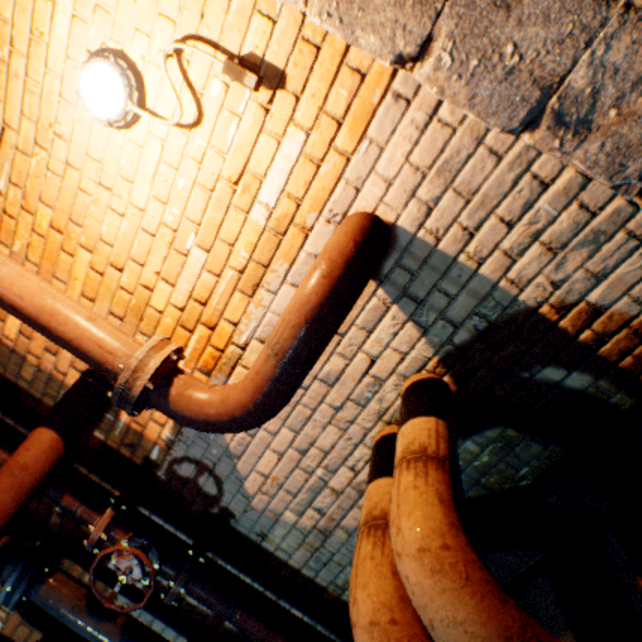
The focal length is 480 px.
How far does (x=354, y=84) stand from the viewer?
1740 mm

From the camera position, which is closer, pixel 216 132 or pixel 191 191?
pixel 216 132

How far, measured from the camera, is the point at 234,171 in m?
2.01

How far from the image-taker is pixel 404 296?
6.76ft

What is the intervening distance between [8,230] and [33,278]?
0.54 meters

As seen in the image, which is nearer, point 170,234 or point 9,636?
point 170,234

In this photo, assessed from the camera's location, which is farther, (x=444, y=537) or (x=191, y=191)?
(x=191, y=191)

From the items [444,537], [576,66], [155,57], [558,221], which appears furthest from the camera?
[155,57]

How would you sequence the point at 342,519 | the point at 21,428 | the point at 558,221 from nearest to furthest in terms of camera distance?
the point at 558,221
the point at 342,519
the point at 21,428

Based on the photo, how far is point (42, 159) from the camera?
223cm

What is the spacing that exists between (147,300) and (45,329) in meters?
0.50

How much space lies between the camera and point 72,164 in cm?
220

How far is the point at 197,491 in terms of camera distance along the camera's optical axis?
271cm

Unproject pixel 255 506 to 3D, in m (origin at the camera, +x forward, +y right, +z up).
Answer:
(2.67, -0.38, -1.06)

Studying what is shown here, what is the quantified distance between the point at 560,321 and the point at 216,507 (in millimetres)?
2030

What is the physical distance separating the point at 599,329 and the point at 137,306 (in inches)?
81.2

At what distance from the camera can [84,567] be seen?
115 inches

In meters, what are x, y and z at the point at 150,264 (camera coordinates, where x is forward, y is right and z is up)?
(2.31, -0.84, 0.27)

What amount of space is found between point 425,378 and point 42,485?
1931 mm

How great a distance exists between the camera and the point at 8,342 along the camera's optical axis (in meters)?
2.65

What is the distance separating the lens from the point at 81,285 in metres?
2.44

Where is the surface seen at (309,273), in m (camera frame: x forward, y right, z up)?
(1.80, -0.05, 0.17)

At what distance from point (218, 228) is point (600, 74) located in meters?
1.45
